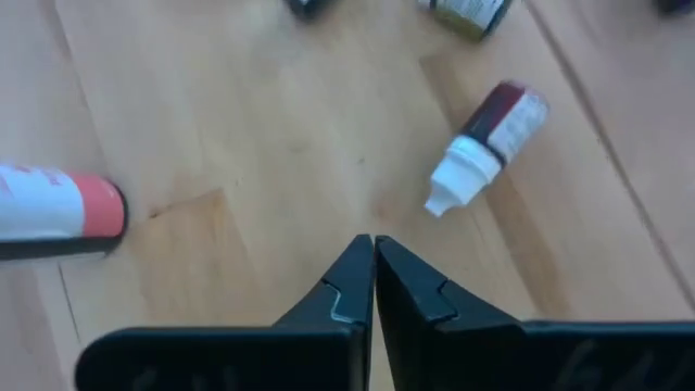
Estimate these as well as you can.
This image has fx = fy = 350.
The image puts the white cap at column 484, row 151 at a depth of 10.7 centimetres.
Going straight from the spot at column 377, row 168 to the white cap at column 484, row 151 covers 3.8 centimetres.
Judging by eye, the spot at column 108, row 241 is 13.4 centimetres from the camera.
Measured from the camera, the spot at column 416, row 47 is 13.0 centimetres away.
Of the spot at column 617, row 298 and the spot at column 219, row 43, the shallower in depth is the spot at column 617, row 298.
